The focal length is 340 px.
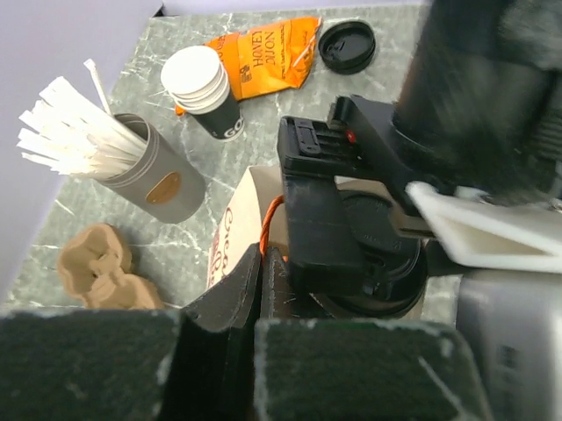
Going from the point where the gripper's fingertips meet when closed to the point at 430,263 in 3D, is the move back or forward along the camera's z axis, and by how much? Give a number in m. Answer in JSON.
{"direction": "forward", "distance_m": 0.052}

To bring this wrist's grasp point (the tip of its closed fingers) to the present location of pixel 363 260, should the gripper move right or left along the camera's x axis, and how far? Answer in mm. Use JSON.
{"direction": "right", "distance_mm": 29}

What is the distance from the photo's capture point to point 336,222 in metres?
0.109

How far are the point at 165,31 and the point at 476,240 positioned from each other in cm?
84.5

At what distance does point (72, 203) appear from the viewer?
2.088ft

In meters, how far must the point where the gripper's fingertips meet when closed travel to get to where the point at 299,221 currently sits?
0.044

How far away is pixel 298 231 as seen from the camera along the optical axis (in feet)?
0.350

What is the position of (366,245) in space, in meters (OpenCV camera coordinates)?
(0.053, 0.020, 0.208)

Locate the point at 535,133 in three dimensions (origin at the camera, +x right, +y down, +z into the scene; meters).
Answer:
(0.071, -0.022, 0.094)

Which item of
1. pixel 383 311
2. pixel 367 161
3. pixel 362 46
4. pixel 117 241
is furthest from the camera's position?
pixel 362 46

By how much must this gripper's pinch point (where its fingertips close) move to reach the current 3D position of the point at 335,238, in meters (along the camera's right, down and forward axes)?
(0.023, -0.010, -0.046)

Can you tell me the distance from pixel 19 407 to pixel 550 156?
12.4 cm

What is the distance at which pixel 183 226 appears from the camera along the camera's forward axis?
553mm

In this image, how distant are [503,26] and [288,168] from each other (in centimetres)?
7.7

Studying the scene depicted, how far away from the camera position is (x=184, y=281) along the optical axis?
1.689ft

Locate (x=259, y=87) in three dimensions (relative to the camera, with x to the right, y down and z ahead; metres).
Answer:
(-0.035, -0.217, 0.592)

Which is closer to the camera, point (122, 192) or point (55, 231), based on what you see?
point (122, 192)

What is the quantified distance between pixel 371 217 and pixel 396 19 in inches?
21.09

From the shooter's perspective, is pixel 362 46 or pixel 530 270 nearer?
pixel 530 270

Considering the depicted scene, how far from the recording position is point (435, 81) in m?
0.102

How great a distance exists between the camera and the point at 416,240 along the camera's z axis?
214 mm

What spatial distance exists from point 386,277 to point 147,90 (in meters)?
0.669

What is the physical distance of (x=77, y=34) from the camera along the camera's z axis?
25.35 inches

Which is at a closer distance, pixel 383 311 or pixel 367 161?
pixel 367 161

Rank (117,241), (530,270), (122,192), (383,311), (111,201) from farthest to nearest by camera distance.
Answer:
(111,201), (117,241), (122,192), (383,311), (530,270)

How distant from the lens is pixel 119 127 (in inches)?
17.80

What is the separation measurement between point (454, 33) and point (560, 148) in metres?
0.044
